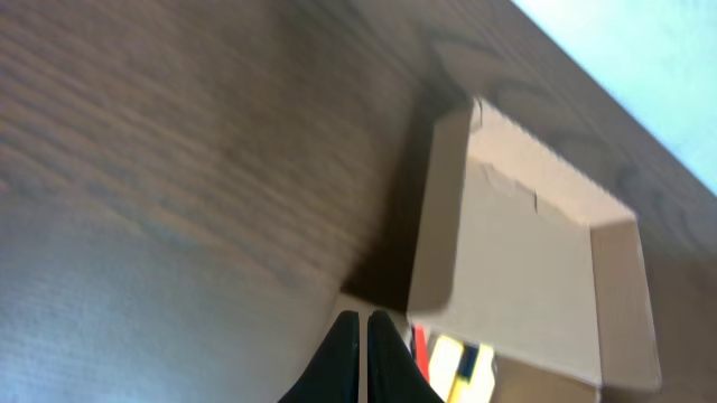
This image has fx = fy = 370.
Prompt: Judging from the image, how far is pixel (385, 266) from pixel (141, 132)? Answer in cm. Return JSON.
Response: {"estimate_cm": 20.2}

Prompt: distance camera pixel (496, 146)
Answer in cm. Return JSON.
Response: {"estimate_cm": 25.2}

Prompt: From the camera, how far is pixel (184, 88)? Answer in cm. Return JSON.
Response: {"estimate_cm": 23.9}

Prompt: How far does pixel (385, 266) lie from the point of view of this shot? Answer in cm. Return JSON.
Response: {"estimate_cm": 30.5}

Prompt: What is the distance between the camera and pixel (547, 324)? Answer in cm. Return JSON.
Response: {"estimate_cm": 25.5}

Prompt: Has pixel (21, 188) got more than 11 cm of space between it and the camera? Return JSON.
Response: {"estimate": true}

